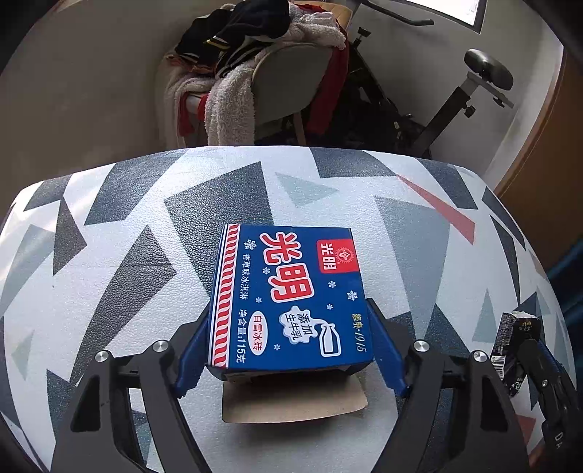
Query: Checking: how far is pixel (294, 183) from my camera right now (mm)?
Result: 222 mm
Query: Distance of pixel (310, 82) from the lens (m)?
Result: 0.54 m
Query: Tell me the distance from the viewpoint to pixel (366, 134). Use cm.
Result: 82 cm
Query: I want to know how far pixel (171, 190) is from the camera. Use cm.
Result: 20 cm
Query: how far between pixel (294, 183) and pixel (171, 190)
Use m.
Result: 0.13 m
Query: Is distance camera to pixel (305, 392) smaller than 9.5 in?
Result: yes
